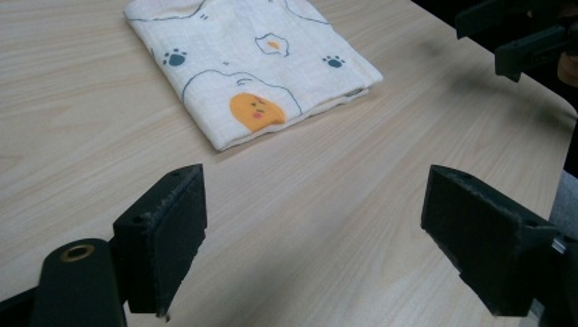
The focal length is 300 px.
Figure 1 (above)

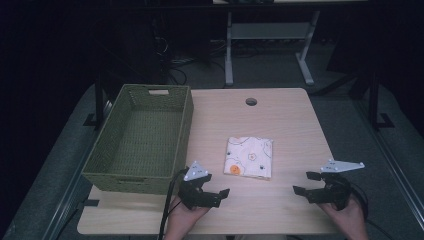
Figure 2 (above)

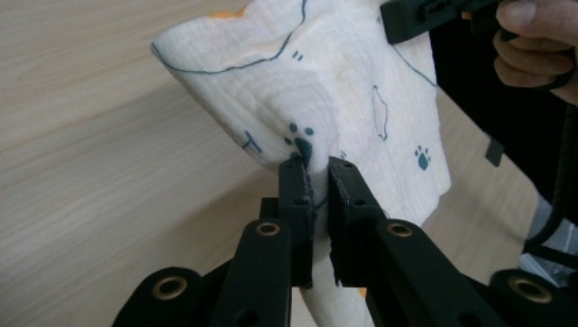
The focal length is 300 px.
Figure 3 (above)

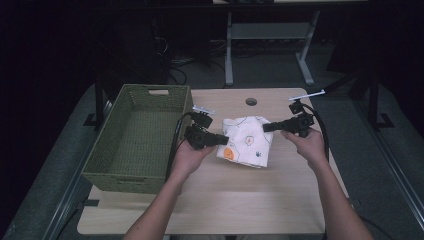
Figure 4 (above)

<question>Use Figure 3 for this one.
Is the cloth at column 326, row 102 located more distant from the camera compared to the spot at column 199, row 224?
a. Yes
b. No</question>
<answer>b. No</answer>
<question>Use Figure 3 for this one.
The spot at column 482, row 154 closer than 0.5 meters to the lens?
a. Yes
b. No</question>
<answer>a. Yes</answer>
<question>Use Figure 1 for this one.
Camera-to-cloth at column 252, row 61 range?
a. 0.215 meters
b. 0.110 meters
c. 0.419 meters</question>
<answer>a. 0.215 meters</answer>
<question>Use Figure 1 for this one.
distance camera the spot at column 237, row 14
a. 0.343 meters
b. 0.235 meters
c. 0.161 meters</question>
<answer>b. 0.235 meters</answer>
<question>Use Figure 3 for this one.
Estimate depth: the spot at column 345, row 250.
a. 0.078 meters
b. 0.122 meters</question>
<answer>a. 0.078 meters</answer>
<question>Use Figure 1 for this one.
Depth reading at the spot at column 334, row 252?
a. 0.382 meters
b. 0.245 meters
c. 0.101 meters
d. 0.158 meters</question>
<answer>d. 0.158 meters</answer>
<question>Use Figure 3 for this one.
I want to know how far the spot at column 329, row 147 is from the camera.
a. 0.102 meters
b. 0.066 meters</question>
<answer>a. 0.102 meters</answer>
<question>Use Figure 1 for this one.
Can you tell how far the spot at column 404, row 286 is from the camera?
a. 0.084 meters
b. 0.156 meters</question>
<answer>b. 0.156 meters</answer>
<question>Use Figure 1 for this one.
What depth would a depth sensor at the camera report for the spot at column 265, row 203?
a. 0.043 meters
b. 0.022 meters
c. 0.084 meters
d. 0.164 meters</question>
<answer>d. 0.164 meters</answer>
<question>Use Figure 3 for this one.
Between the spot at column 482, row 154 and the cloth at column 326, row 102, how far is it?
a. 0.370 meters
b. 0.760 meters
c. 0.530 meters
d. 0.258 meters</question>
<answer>a. 0.370 meters</answer>
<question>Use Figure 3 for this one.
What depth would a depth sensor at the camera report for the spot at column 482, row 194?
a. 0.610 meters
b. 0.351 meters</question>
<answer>b. 0.351 meters</answer>
